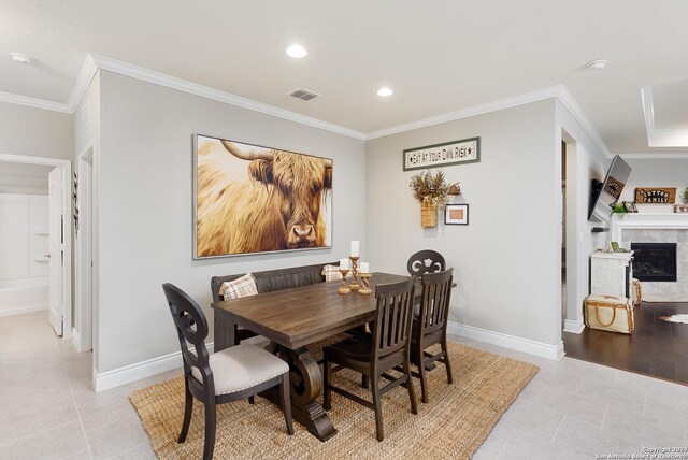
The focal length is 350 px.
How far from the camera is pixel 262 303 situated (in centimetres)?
248

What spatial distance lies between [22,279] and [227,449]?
5479 millimetres

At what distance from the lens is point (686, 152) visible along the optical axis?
579 cm

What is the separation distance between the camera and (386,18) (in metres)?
2.11

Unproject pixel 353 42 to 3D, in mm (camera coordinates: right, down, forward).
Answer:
(63, -1291, 2387)

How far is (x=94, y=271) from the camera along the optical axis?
2812 millimetres

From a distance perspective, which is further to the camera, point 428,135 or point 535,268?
point 428,135

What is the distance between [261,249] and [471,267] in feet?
7.46

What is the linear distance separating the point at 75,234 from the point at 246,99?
225 cm

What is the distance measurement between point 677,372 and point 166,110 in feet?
16.0

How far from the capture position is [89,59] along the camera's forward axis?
2.58 m

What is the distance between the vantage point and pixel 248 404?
7.88ft

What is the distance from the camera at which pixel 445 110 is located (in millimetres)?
3789

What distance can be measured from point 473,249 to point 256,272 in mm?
2311

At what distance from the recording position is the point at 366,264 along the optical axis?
2.78 m

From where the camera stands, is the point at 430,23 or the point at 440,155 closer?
the point at 430,23

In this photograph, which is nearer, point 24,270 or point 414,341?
point 414,341

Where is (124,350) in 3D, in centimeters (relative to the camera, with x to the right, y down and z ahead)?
(-175, 96, 275)

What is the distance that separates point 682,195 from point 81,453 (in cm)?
843

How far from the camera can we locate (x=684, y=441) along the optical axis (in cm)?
204

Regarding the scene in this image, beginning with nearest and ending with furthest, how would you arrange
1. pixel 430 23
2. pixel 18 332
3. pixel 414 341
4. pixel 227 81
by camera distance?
pixel 430 23, pixel 414 341, pixel 227 81, pixel 18 332

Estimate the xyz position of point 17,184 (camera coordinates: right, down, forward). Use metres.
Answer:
(-4.77, -0.67, 5.07)

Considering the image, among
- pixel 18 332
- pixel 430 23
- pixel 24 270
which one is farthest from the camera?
pixel 24 270
